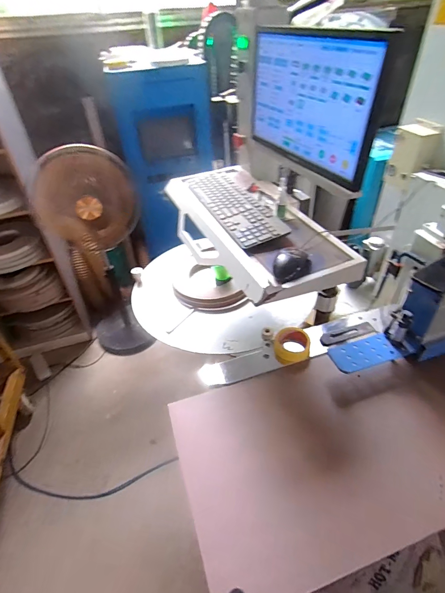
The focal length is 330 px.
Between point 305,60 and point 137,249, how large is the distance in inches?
78.20

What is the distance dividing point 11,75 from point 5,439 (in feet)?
6.043

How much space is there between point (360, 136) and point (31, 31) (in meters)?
1.872

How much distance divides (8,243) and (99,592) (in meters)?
1.792

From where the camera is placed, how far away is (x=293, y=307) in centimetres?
107.8

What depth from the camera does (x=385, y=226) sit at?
4.250ft

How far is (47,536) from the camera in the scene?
4.627 feet

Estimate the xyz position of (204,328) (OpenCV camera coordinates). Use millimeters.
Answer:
(-58, 104, 1065)

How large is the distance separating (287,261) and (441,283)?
383 millimetres

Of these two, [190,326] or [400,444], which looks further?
[190,326]

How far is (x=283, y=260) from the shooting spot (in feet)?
2.220

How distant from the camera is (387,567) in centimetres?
108.6

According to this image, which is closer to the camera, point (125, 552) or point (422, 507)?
point (422, 507)

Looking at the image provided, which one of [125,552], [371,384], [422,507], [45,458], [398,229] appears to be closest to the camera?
[422,507]

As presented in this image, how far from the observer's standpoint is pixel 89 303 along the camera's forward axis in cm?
238.6

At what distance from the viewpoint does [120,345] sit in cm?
225.6

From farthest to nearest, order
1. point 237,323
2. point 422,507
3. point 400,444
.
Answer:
point 237,323, point 400,444, point 422,507

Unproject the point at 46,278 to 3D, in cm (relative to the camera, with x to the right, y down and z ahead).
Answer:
(-99.2, -10.2, 186.0)

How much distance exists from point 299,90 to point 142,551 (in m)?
1.766

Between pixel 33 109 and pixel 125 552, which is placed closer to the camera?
pixel 125 552

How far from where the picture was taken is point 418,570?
1062 mm

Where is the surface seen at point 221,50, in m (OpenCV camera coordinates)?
(-0.003, -1.271, 1.705)

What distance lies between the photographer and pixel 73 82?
6.430 feet
